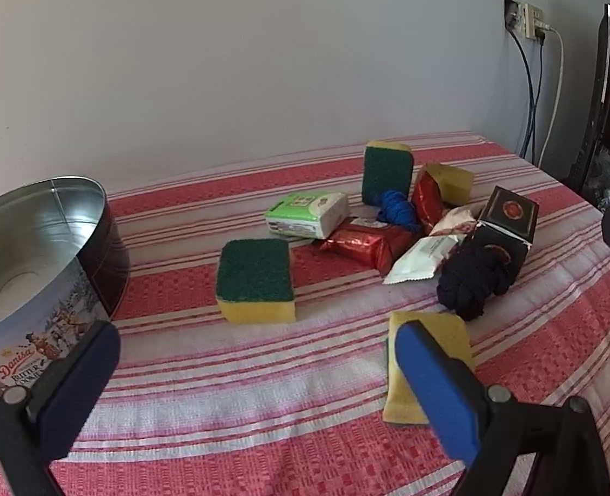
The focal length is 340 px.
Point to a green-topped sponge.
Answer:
[255, 281]

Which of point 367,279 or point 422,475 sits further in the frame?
point 367,279

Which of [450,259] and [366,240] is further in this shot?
[366,240]

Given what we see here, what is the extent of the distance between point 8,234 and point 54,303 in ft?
0.783

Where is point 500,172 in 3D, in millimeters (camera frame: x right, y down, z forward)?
(310, -110, 449)

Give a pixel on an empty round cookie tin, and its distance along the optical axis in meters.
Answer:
(11, 285), 0.245 meters

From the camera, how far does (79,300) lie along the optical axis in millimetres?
194

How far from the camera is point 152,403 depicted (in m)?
0.182

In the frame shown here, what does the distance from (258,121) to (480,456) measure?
45.9cm

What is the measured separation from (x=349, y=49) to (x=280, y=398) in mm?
456

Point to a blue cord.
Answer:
(399, 204)

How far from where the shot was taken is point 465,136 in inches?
22.40

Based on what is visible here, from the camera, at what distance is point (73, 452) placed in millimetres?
142

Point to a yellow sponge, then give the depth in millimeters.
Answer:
[450,329], 197 millimeters

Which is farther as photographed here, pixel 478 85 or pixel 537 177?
pixel 478 85

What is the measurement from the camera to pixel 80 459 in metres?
0.139

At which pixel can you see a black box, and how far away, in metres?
(508,223), 0.260 metres

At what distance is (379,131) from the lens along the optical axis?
531 mm

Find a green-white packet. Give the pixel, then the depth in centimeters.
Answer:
[306,213], 29.4 centimeters

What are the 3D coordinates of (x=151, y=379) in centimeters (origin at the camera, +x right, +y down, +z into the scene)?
(-10.0, 9.1, 19.5)

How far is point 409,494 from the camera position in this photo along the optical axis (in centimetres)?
14.2

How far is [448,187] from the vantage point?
357 millimetres
